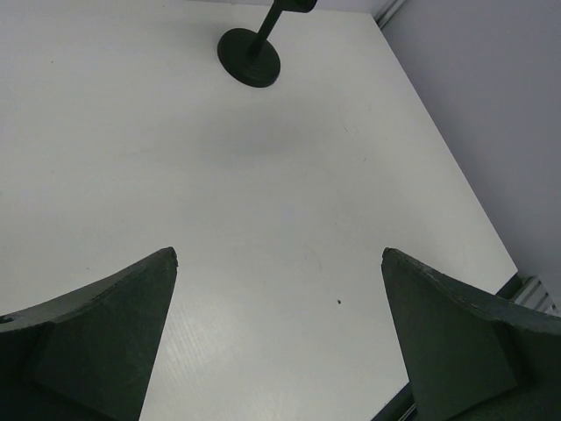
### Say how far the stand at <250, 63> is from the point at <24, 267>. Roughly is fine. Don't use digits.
Four hundred twenty-eight millimetres.

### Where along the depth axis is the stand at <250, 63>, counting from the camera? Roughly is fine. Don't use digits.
Five hundred sixty-four millimetres.

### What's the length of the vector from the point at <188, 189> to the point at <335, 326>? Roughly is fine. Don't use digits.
Two hundred seventy-five millimetres.

